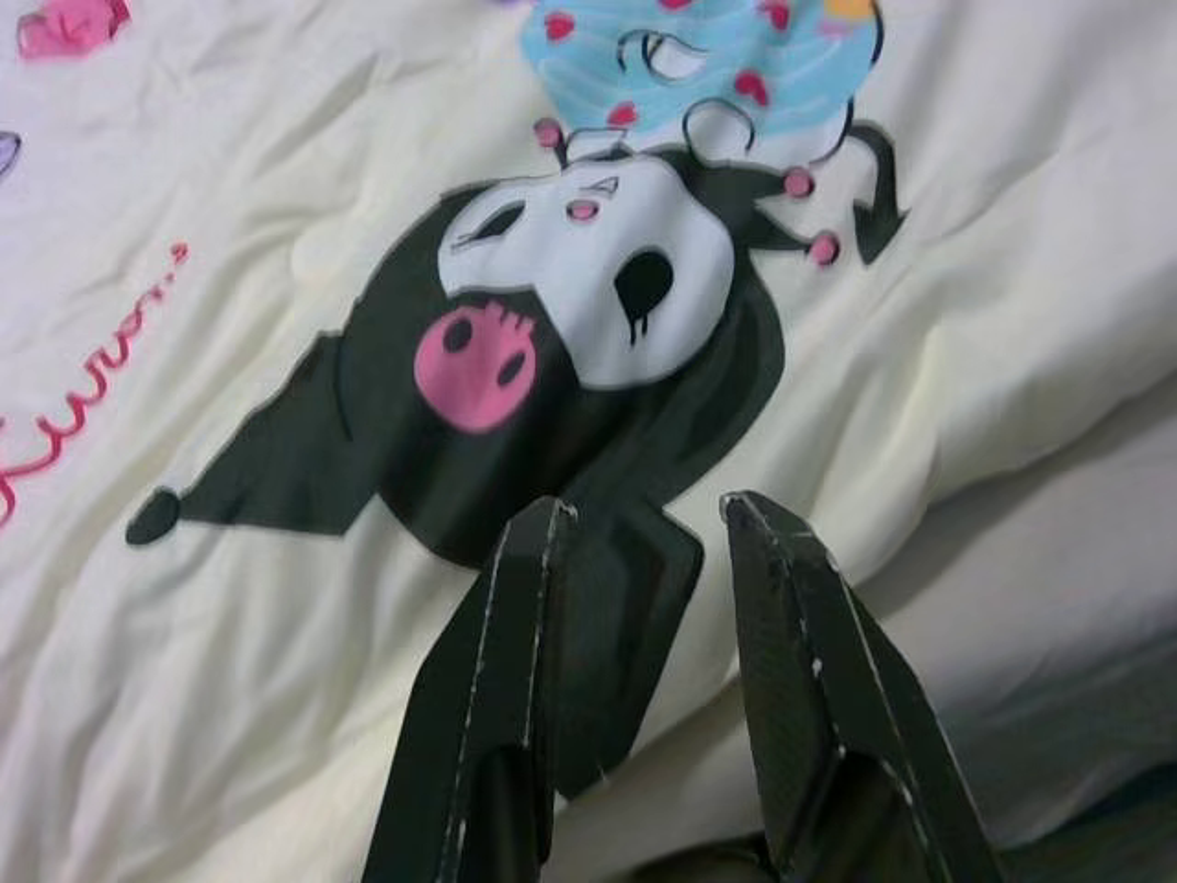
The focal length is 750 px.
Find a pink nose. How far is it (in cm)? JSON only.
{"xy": [475, 354], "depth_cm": 22.2}
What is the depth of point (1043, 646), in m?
0.209
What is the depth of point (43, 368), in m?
0.303
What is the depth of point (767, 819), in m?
0.083
